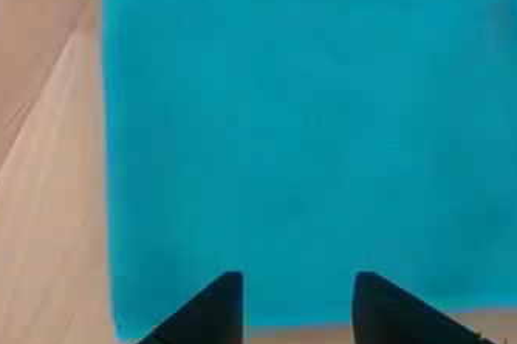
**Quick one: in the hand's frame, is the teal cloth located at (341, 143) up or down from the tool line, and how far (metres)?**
0.020 up

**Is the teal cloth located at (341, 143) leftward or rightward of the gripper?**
right

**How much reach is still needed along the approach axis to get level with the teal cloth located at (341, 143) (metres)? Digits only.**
0.067

